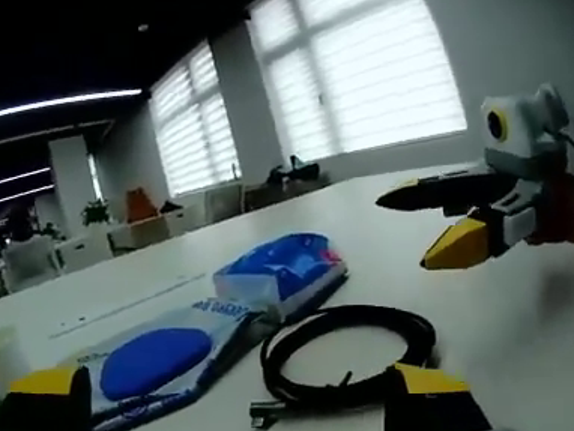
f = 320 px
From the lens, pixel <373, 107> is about 2.5 m away.
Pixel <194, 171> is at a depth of 4.6 m.
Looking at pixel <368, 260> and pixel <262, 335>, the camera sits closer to pixel <262, 335>.
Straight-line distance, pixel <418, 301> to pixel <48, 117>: 5.7 m.
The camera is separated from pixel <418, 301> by 0.3 m.
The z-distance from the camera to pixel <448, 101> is 2.0 m.
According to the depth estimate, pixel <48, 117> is 3.9 m from the camera.
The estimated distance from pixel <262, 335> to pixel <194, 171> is 4.5 m.
